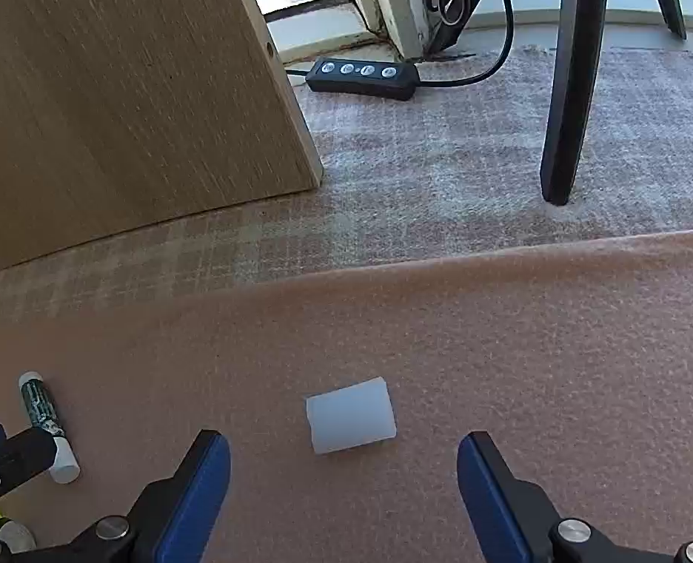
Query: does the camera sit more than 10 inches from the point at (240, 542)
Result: no
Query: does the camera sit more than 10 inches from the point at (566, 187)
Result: no
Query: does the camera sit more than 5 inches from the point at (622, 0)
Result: yes
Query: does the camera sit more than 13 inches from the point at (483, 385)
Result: no
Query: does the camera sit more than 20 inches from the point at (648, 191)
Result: no
